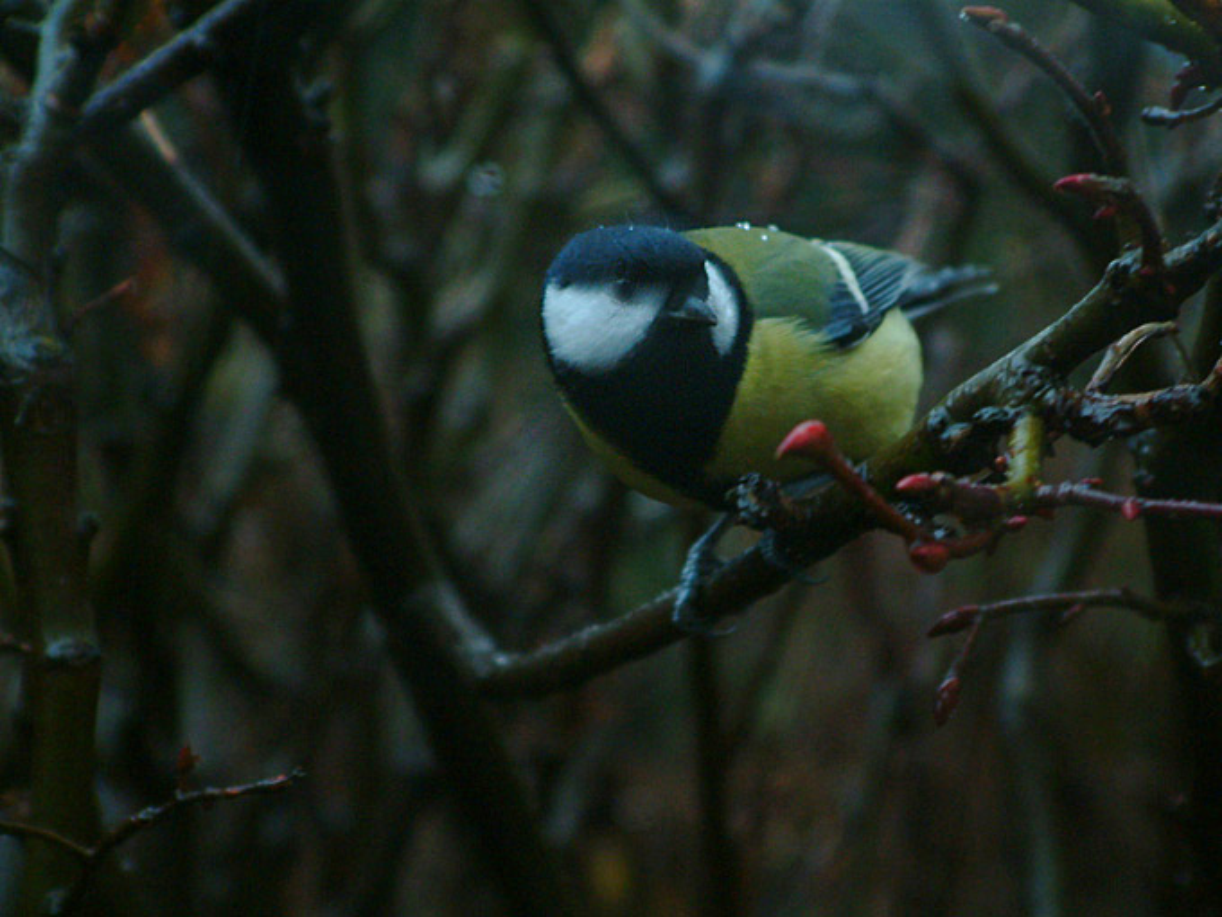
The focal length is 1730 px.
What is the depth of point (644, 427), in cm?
34.4
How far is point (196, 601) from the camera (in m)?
0.51
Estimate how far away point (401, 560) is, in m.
0.40
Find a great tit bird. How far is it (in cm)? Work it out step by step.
Pixel: (732, 351)
Opposite edges: (552, 369), (980, 286)
Size in the image = √((980 − 552)² + (369 − 286)²) = 436 px
Physical size ≈ 8.9 cm
Depth = focal length × physical size ÷ size in the image = 1730 × 8.9 ÷ 436 = 35.3 cm
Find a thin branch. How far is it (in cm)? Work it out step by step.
Pixel: (1071, 606)
Opposite edges: (928, 632), (1215, 610)
Size in the image = √((1215 − 928)² + (632 − 610)²) = 288 px
Physical size ≈ 4.6 cm
Depth = focal length × physical size ÷ size in the image = 1730 × 4.6 ÷ 288 = 27.6 cm
